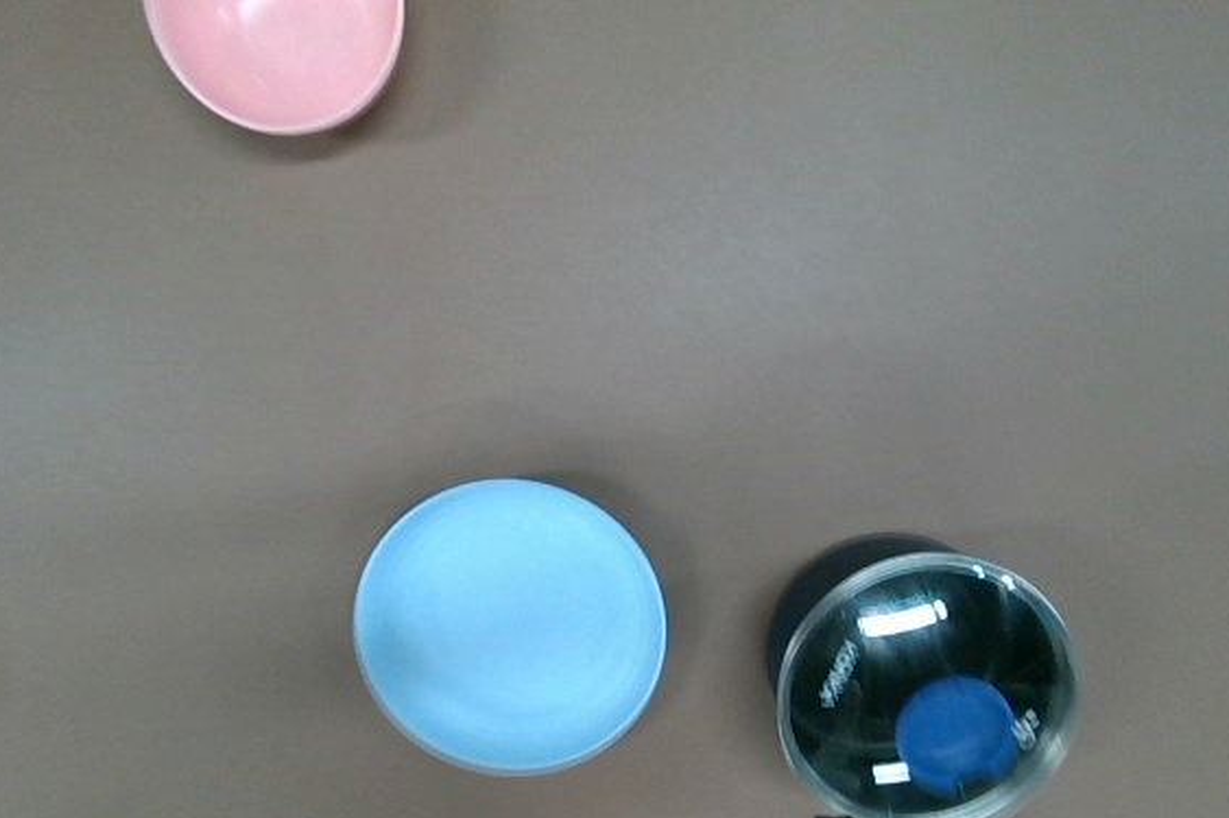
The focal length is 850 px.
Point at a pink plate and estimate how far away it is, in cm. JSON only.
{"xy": [282, 66], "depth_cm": 48.8}
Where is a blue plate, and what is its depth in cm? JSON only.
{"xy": [511, 605], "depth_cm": 55.9}
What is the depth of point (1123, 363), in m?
0.520
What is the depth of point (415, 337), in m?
0.526
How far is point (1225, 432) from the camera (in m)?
0.527
